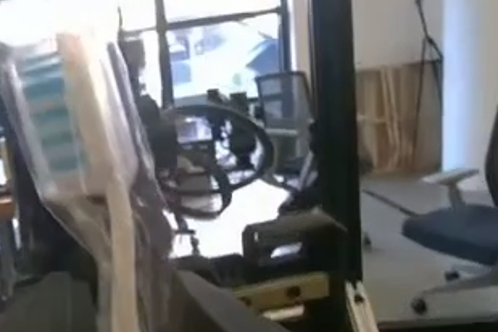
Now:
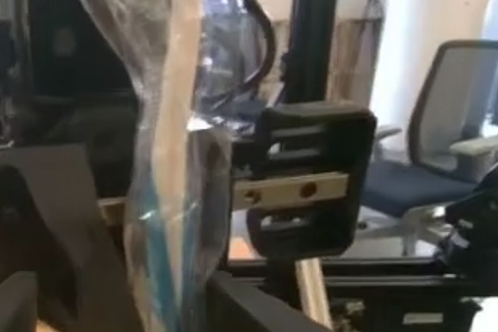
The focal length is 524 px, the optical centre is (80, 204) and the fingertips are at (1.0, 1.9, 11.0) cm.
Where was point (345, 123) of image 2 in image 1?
[318, 233]
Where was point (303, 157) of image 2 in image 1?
[289, 261]
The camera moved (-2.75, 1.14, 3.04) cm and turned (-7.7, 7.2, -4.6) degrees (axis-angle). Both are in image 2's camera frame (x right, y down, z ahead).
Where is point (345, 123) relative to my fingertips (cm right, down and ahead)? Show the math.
Same point in image 1: (318, 233)
Lens distortion: small
Corrected for the turn = (318, 233) rotated by (7.7, -7.2, 4.6) degrees = (242, 178)
Shift in x = 242 - 345 = -103 px
Pixels from centre = 242 - 80 = 162 px
Depth = (focal length * move right - pixels from centre * move ahead) / shift = (524 * (-2.75) - 162 * 3.04) / (-103) = (-1441 - 492.48) / (-103) = -1933.48 / (-103) = 18.8 cm
Right of the camera = (x - centre x) * depth / focal length = (345 - 80) * 18.8 / 524 = 9.5 cm
Down from the camera = (y - centre y) * depth / focal length = (123 - 204) * 18.8 / 524 = -2.9 cm
Offset = (right, down, depth) - fingertips = (9.5, -2.9, 18.8) - (1.0, 1.9, 11.0) = (8.5, -4.8, 7.8) cm
Between the fingers? no
